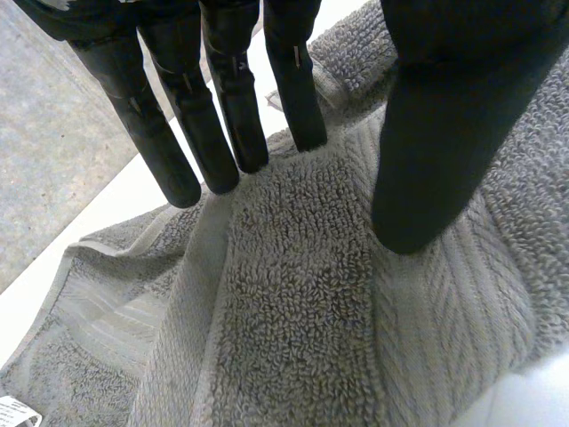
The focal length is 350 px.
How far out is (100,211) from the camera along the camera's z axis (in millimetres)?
468

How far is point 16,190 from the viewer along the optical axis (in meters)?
0.453

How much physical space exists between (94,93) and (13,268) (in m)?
0.266

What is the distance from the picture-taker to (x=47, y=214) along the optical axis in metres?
0.478

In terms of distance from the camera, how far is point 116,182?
1.657 feet

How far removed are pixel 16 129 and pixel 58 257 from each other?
17.9cm

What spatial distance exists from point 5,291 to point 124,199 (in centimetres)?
18.8

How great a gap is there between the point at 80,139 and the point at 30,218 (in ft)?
0.421

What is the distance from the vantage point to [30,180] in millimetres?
463

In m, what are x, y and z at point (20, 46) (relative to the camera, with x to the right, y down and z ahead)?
(-0.343, -0.220, 0.448)

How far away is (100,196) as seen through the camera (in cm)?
50.3

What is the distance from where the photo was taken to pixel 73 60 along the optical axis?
49.0cm

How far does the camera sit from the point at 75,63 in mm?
491

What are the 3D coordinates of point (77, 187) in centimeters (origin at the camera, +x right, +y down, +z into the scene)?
(-30.0, -4.2, 50.1)
